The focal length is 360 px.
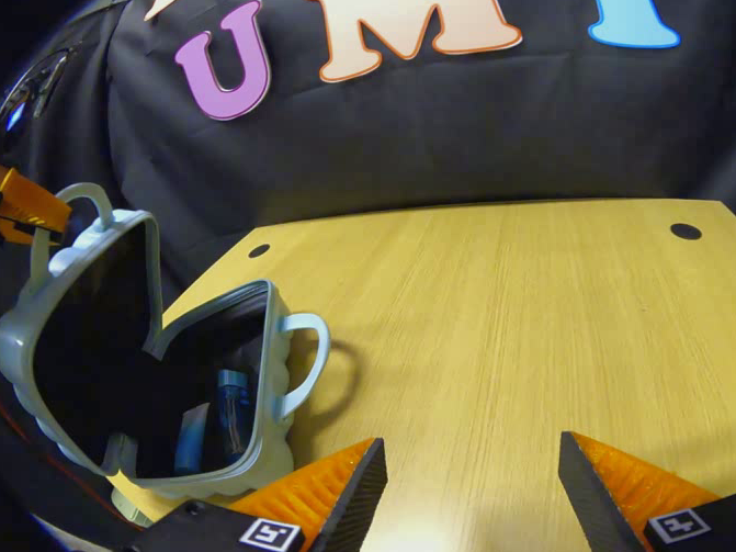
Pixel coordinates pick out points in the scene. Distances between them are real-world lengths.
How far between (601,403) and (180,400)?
0.525 m

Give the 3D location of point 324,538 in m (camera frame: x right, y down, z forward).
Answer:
(-0.019, 0.080, 0.072)

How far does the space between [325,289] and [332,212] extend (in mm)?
298

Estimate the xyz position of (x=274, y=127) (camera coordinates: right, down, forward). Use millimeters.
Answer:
(-228, -365, 704)

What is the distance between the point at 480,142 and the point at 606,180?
0.836 ft

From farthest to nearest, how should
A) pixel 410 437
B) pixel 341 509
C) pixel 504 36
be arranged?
pixel 504 36 → pixel 410 437 → pixel 341 509

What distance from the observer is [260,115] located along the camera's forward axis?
0.691 meters

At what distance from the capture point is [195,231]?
1001mm

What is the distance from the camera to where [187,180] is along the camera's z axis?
2.904 feet

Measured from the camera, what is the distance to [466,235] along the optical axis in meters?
0.594

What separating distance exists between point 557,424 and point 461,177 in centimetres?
54.2

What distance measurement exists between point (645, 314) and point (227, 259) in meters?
0.900

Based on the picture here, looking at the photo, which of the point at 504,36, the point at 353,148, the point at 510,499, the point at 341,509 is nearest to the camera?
the point at 341,509

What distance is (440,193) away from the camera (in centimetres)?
69.1

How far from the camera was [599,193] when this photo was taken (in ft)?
1.832

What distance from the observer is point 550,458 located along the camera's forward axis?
235mm

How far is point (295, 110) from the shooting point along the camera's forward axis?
66.3 centimetres

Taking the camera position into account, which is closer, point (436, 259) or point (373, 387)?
point (373, 387)

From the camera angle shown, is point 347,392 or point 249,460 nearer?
point 249,460

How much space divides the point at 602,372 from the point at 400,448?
0.725 feet

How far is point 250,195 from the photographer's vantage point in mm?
862

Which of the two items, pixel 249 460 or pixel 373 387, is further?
pixel 373 387

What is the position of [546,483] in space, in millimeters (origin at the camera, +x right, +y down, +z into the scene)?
(135, 196, 216)
